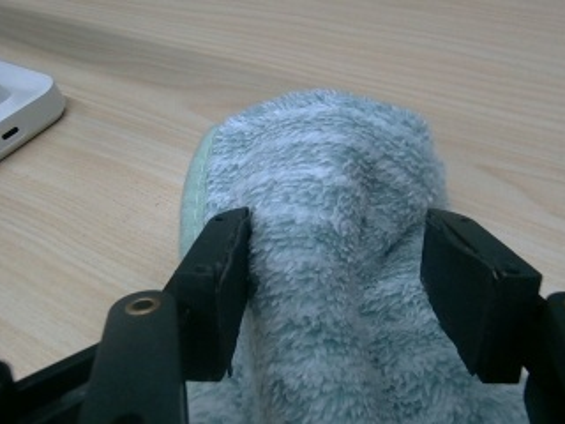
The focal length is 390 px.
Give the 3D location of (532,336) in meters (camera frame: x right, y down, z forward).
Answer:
(0.044, 0.022, 0.065)

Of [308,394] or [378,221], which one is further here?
[378,221]

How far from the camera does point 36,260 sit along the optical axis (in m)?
0.161

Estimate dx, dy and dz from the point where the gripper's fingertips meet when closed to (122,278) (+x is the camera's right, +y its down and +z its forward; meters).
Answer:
(-0.077, 0.019, 0.041)

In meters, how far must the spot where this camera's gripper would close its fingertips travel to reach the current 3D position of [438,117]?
0.127

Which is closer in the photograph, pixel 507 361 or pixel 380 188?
pixel 507 361

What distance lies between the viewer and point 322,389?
0.068 meters

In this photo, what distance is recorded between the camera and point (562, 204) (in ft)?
0.524

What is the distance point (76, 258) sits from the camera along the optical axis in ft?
0.524

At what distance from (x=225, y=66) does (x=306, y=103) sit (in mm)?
163

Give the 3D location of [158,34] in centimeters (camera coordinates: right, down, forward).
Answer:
(-8.8, -12.7, 27.8)

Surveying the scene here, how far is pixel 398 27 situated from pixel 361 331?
25.2 cm

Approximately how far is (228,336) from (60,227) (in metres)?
0.133

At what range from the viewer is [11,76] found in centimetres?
22.1

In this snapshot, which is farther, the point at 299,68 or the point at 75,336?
the point at 299,68

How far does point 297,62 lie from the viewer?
24.3 centimetres

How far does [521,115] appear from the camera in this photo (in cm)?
19.8

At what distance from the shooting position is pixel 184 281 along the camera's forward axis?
66 mm

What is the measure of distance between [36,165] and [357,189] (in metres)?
0.179

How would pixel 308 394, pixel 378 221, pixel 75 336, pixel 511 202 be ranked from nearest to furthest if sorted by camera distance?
pixel 308 394 → pixel 378 221 → pixel 75 336 → pixel 511 202

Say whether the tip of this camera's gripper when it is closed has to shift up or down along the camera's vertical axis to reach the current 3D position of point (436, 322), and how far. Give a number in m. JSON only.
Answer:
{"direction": "down", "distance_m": 0.018}

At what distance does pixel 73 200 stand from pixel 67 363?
0.451 ft

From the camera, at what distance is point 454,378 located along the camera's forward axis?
3.09 inches

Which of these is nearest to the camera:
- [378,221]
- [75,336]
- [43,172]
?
[378,221]

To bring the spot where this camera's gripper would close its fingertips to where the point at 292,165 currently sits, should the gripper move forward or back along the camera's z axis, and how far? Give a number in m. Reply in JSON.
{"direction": "back", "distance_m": 0.021}

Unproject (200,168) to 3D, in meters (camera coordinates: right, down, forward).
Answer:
(-0.025, -0.013, 0.117)

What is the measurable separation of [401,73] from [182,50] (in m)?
0.145
